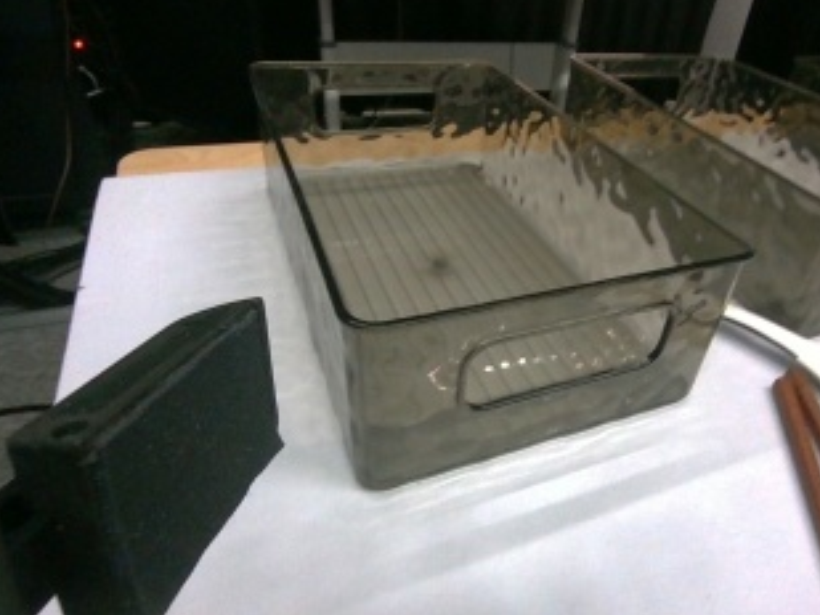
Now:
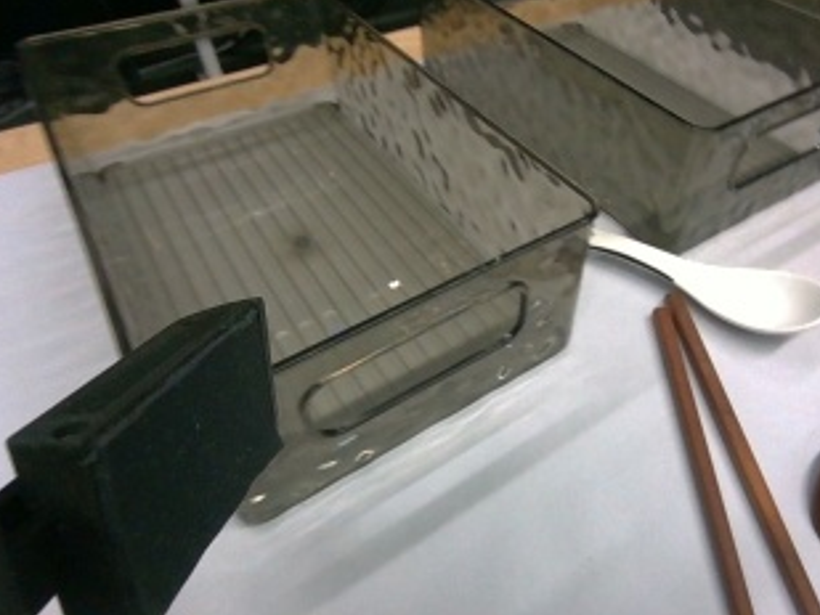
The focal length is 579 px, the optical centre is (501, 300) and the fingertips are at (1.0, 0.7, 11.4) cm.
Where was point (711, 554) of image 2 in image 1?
out of view
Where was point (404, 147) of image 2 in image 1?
[543, 204]
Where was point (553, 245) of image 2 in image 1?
[703, 274]
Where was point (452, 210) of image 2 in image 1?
[582, 261]
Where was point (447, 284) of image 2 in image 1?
[601, 284]
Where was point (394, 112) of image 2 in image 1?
[539, 172]
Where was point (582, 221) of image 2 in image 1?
[735, 259]
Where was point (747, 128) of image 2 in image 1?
out of view
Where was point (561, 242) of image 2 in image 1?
[711, 273]
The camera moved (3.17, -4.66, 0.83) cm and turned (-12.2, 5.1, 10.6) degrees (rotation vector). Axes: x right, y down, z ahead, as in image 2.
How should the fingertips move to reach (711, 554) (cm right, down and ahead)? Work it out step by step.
In image 1: out of view, so can't triangulate
Depth by eye ≈ 19.9 cm
Right of the camera = (x − centre x) × depth ÷ focal length = (711 − 501) × 19.9 ÷ 579 = 7.2 cm
Down from the camera = (y − centre y) × depth ÷ focal length = (554 − 300) × 19.9 ÷ 579 = 8.7 cm
Offset = (right, down, depth) − fingertips = (7.2, 8.7, 19.9) − (1.0, 0.7, 11.4) = (6.2, 8.0, 8.5) cm
Would closing now pinch that exact spot? no
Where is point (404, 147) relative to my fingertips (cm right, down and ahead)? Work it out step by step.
In image 1: (543, 204)
Lens distortion: small
With the camera's turn undone = (543, 204) rotated by (12.2, -5.1, -10.6) degrees = (461, 70)
Shift in y = 70 − 147 = -77 px
Pixels from centre = 70 − 300 = -230 px
Depth = (focal length × move down − pixels from centre × move ahead) ÷ shift = (579 × (-4.66) − (-230) × 0.83) ÷ (-77) = (-2698.14 − (-190.9)) ÷ (-77) = -2507.24 ÷ (-77) = 32.6 cm
Right of the camera = (x − centre x) × depth ÷ focal length = (404 − 501) × 32.6 ÷ 579 = -5.5 cm
Down from the camera = (y − centre y) × depth ÷ focal length = (147 − 300) × 32.6 ÷ 579 = -8.6 cm
Offset = (right, down, depth) − fingertips = (-5.5, -8.6, 32.6) − (1.0, 0.7, 11.4) = (-6.5, -9.3, 21.2) cm
Would closing now pinch that exact spot? no
